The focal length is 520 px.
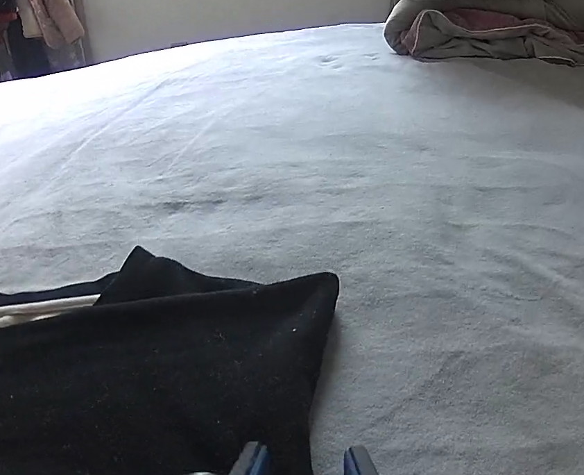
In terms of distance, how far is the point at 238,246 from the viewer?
34.1cm

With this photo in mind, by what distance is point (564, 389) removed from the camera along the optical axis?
19.8cm

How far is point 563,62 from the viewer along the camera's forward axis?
747mm

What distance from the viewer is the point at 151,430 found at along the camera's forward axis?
200 millimetres

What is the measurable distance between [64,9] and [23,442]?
2.561m

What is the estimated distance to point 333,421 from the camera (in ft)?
0.670

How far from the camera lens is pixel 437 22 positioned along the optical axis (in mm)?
812

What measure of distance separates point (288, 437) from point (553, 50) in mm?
834

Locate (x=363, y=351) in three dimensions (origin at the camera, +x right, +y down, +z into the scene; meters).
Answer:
(0.034, 0.054, 0.241)

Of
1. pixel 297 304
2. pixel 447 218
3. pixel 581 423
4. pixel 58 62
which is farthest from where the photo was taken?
pixel 58 62

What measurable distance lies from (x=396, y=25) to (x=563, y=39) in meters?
0.298

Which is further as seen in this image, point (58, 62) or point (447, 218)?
point (58, 62)

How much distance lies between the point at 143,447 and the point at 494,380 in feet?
0.506

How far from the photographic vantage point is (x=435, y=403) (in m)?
0.205

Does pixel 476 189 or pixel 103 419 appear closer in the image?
pixel 103 419

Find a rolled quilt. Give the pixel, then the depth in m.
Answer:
(521,2), 0.771 m

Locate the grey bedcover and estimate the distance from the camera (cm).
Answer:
(513, 258), 28.9 cm

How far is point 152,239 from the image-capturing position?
37.4 centimetres

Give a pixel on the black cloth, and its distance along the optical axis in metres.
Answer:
(83, 397), 0.222 metres

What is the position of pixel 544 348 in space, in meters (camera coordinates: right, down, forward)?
(0.120, 0.049, 0.221)
